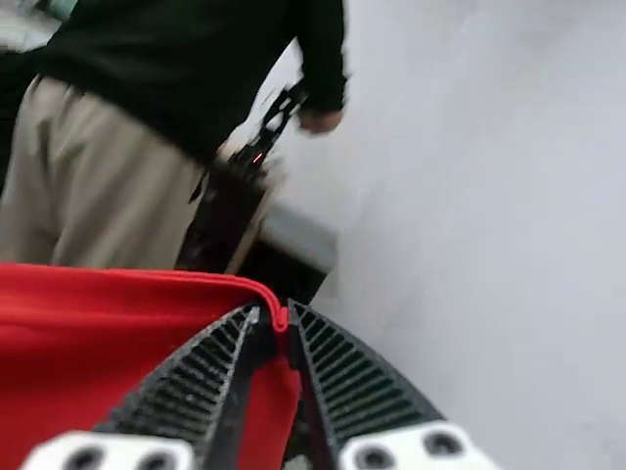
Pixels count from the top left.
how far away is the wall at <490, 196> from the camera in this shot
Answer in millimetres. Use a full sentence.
The wall at <490, 196> sits 802 millimetres from the camera.
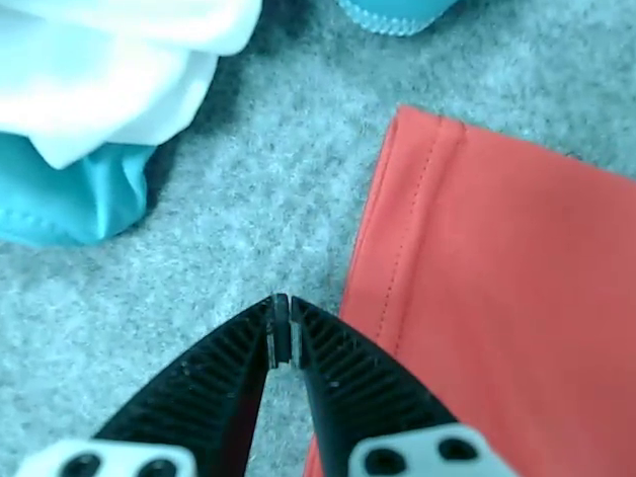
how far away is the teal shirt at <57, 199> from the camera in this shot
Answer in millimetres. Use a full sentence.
The teal shirt at <57, 199> sits 115 millimetres from the camera.
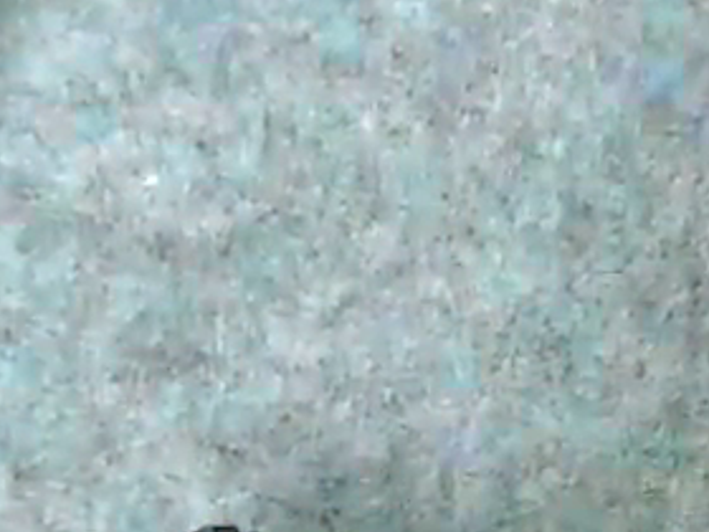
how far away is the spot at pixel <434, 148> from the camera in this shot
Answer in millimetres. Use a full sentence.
The spot at pixel <434, 148> sits 141 millimetres from the camera.
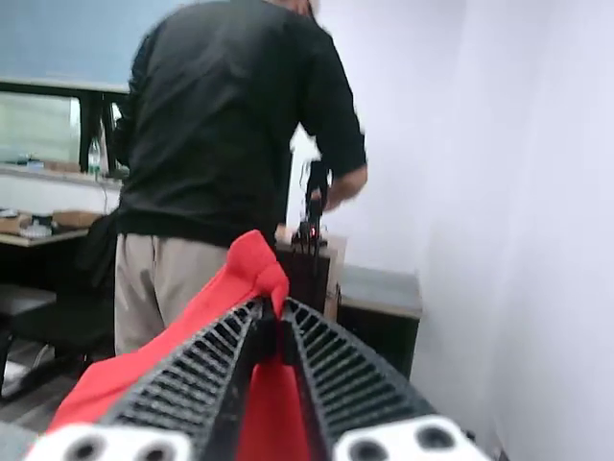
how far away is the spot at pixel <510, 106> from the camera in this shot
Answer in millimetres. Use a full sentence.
The spot at pixel <510, 106> sits 1263 millimetres from the camera.
